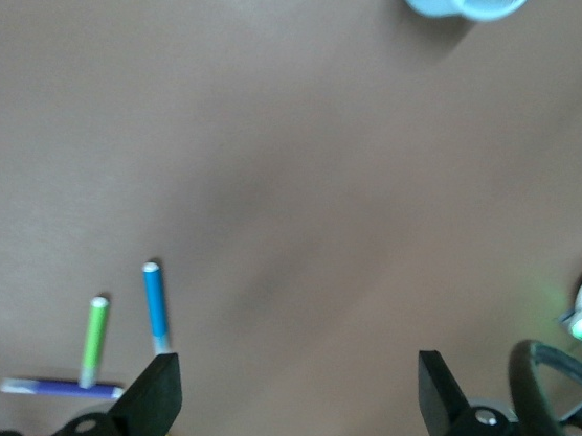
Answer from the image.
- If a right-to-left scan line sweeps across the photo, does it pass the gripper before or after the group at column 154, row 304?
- Before.
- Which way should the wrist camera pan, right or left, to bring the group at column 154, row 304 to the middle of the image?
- Left.
